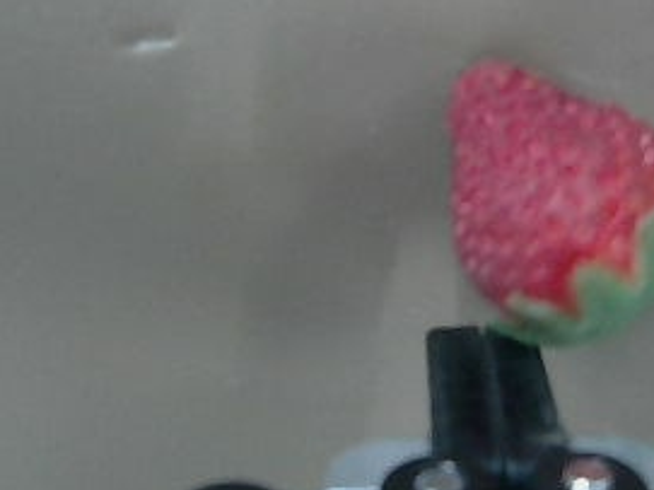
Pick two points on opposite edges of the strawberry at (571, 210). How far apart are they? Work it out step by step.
Physical size ≈ 3.5 cm
Opposite edges: (522, 71), (613, 328)
Size in pixels = √((613 − 522)² + (328 − 71)²) = 273 px
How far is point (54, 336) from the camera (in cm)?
16.3
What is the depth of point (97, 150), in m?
0.152
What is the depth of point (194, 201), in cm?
15.6
